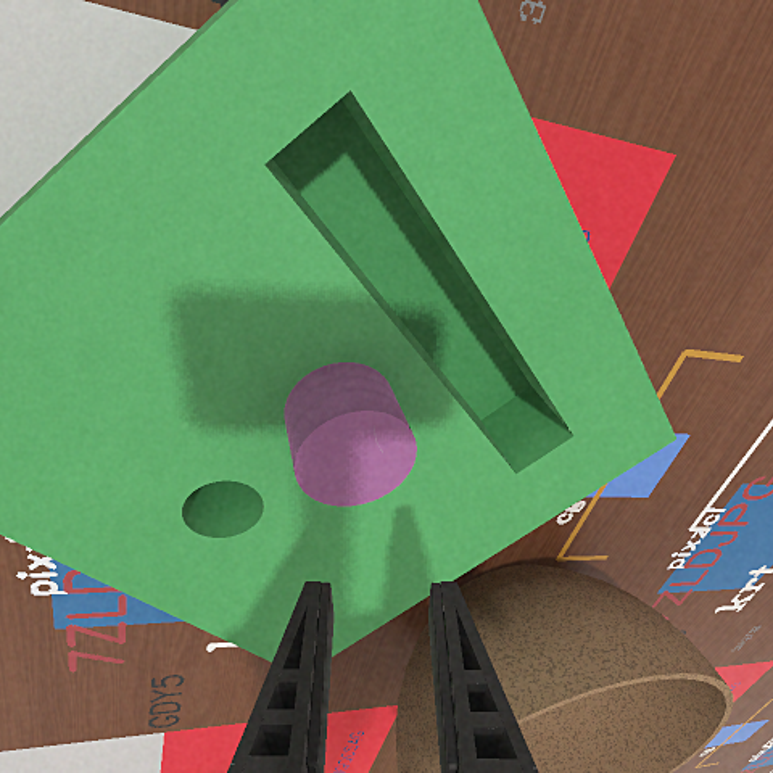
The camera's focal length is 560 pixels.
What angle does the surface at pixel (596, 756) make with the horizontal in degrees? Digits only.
82
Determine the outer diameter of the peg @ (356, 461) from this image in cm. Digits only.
3.0
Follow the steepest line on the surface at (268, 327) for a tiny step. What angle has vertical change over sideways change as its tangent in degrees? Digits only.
0
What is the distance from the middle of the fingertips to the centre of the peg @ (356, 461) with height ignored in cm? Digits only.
1.0
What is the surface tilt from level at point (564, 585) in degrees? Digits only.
62
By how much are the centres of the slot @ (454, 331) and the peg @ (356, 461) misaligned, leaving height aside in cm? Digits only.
3.7
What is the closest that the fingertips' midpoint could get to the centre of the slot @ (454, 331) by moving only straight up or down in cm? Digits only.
4.4
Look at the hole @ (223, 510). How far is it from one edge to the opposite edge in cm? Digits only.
2.3
